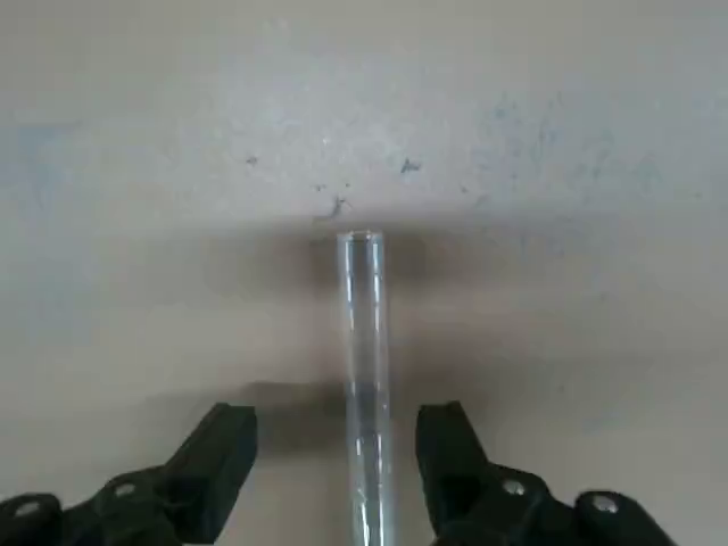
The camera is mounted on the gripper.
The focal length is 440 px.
Question: What's the distance to the spot at pixel (594, 317) from the camera position in m?
Answer: 0.174 m

Question: Where in the image can you see the table?
Answer: (137, 137)

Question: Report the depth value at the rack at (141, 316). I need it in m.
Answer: Not in frame

